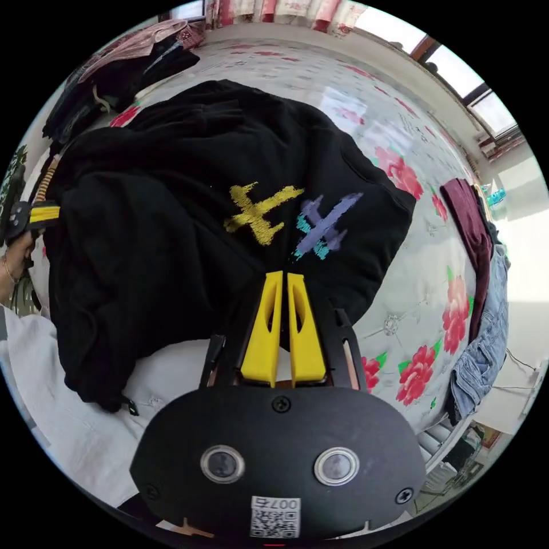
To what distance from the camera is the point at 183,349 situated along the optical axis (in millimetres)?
165
